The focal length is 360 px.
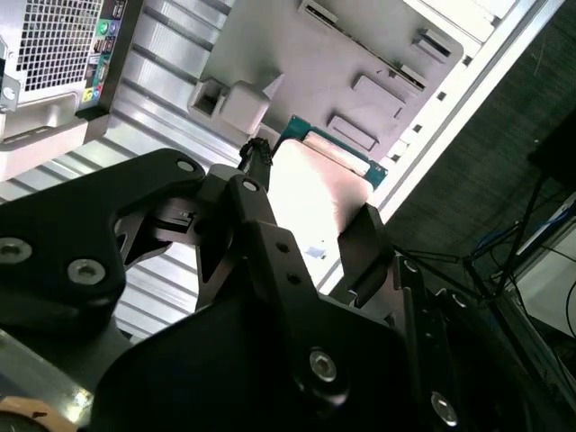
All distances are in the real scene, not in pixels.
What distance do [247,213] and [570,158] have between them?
1.41 meters

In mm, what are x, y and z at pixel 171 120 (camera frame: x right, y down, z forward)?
(-134, -108, 413)

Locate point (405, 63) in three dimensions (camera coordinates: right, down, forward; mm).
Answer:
(119, -150, 356)

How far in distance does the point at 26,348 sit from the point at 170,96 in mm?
388

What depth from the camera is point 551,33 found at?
102.7 cm

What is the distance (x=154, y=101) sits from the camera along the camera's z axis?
0.41 m

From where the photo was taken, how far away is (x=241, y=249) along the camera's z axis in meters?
0.09

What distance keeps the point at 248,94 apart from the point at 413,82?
0.18 metres

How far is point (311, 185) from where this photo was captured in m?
0.15

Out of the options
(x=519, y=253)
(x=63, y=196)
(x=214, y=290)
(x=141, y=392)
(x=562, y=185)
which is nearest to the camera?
(x=141, y=392)

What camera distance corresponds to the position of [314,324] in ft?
0.23

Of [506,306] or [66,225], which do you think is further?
[506,306]

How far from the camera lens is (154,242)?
10.5cm

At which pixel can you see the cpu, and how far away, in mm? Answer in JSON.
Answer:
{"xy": [315, 184], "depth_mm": 147}

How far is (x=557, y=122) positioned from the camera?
1.14 m

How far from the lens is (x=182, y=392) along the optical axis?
0.187 feet

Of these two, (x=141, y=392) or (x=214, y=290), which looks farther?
(x=214, y=290)

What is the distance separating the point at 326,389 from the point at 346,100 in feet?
1.16
